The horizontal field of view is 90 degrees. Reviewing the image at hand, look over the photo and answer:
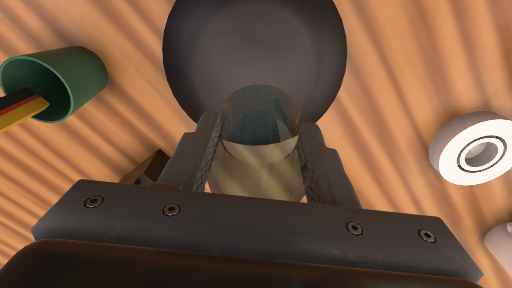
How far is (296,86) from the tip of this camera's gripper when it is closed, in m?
0.16

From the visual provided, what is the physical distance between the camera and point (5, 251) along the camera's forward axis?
52.6 centimetres

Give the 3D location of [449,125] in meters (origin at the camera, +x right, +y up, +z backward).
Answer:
(0.258, 0.025, -0.344)

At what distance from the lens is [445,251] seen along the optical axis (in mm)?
68

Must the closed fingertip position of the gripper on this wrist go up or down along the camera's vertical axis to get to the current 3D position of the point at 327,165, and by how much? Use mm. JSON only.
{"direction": "down", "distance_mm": 18}

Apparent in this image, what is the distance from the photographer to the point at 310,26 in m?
0.28

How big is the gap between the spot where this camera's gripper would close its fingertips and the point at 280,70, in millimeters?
157

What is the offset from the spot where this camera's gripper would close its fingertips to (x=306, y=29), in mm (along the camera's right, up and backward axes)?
(51, 114, -112)

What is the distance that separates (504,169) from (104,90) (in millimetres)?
548

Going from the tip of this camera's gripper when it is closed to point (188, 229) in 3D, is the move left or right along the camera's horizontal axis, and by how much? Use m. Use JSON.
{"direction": "left", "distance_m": 0.019}

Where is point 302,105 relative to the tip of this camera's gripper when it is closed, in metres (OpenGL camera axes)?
(0.055, 0.039, -0.156)

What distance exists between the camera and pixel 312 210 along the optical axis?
7.6 cm

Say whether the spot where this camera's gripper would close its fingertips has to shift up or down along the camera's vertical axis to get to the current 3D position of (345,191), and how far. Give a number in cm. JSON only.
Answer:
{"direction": "down", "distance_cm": 2.8}

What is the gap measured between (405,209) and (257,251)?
1.486 feet

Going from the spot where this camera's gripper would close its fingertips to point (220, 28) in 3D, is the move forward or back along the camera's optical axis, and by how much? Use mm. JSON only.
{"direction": "forward", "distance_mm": 113}

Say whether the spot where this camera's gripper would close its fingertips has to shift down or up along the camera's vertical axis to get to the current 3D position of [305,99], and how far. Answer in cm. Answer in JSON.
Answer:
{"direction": "up", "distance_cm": 4.6}

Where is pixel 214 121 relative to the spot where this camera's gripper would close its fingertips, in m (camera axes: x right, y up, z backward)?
(-0.026, 0.004, 0.018)

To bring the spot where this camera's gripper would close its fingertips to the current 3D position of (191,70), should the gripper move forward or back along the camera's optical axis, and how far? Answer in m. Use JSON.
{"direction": "forward", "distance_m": 0.138}

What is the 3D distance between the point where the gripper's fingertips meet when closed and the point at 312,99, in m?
0.17

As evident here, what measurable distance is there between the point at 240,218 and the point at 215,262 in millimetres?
15
